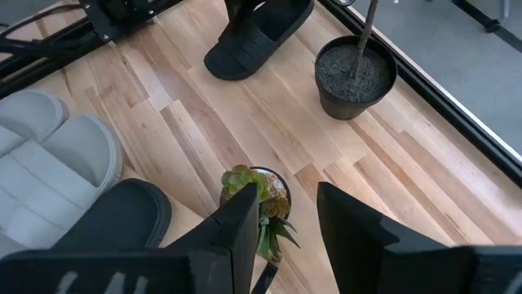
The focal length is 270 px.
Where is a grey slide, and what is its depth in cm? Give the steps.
Location: (59, 172)
Edge pixels: (20, 146), (85, 211)
Apparent size = sqrt((85 - 20)**2 + (211 - 146)**2) = 92 px
Real size ~ 9.7 cm
Depth = focal length * real size / apparent size = 270 * 9.7 / 92 = 28.5 cm
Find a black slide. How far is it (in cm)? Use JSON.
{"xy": [126, 220], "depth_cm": 27.0}
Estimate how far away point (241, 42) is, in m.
0.499
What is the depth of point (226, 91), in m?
0.530
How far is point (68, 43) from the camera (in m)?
0.562
